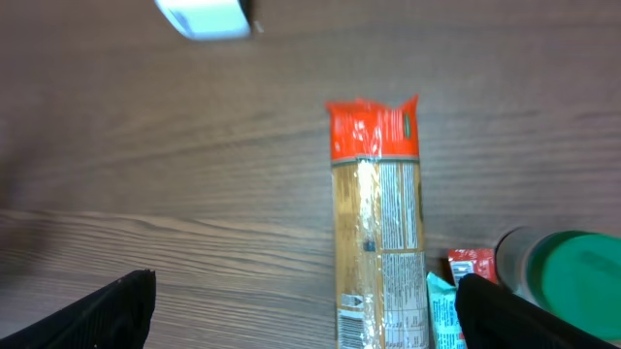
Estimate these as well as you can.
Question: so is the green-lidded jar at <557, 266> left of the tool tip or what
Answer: No.

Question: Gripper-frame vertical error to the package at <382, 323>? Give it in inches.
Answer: The up/down offset of the package at <382, 323> from the tool axis, in gripper coordinates, is 6.1 in down.

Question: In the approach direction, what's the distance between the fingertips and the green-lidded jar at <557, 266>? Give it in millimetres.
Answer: 89 mm or so.

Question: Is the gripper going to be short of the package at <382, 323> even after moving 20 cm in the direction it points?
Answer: No.

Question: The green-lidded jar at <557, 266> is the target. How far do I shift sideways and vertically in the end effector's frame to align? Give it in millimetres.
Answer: You'd move 163 mm to the right and 69 mm down.

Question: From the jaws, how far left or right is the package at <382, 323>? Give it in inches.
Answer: It comes to 2.5 in to the right.

